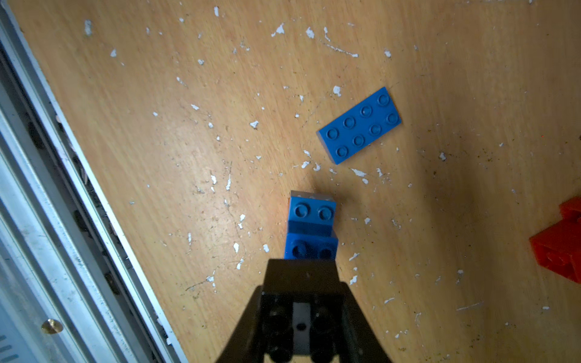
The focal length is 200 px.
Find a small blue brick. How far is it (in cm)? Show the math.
Position in the image: (366, 122)
Edges: (326, 149), (393, 104)
Apparent size = √((393 − 326)² + (149 − 104)²) = 81 px
Actual size ≈ 6.3 cm
Depth = focal length × actual size / apparent size = 200 × 6.3 / 81 = 15.6 cm
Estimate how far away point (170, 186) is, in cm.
18.9
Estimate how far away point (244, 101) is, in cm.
17.9
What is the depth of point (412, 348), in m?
0.226
